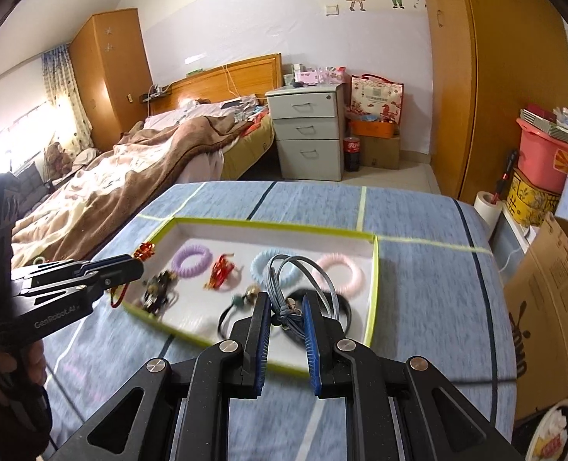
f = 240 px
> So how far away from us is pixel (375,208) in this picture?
About 0.314 metres
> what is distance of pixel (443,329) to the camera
About 0.165 metres
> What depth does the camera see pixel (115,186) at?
About 0.786 metres
